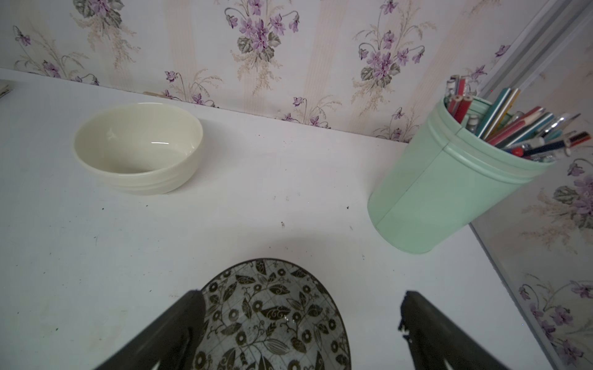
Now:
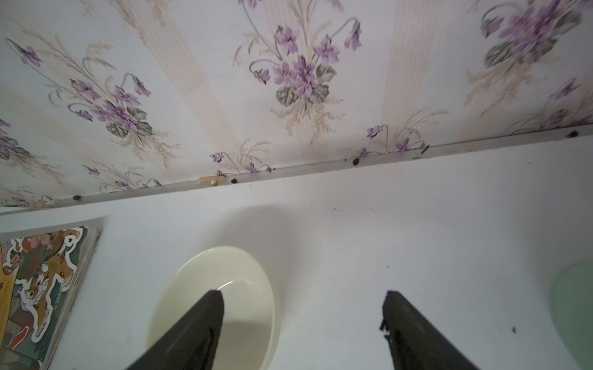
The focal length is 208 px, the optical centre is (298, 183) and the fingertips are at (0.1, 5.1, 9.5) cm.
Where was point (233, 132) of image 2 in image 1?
[194, 57]
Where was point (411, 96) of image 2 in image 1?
[322, 82]
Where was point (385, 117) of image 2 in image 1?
[306, 92]
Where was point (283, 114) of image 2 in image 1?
[238, 59]
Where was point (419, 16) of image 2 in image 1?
[330, 28]
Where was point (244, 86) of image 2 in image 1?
[216, 23]
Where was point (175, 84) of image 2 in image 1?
out of view
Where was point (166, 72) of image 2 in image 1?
out of view
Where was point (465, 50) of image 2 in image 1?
[351, 62]
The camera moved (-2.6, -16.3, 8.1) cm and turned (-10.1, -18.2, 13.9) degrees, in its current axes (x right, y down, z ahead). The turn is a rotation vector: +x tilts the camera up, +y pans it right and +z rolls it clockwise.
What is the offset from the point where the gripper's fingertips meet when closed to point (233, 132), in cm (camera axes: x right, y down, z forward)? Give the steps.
In image 1: (194, 57)
Lens distortion: small, but non-square pixels can throw off triangulation
Estimated depth ≈ 27.9 cm
Right of the camera ≈ -8.8 cm
Down from the camera ≈ -6.5 cm
From the fingertips = (right, down, depth) - fingertips = (-8.8, -6.5, 27.9) - (0.1, 5.1, 9.5) = (-8.9, -11.6, 18.4) cm
Between the fingers? no
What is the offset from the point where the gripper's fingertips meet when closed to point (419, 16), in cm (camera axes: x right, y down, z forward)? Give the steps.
In image 1: (330, 28)
Lens distortion: small, but non-square pixels can throw off triangulation
Estimated depth ≈ 18.3 cm
Right of the camera ≈ 10.6 cm
Down from the camera ≈ -13.8 cm
From the fingertips = (right, down, depth) - fingertips = (10.6, -13.8, 18.3) - (0.1, 5.1, 9.5) = (10.5, -18.9, 8.8) cm
Between the fingers? no
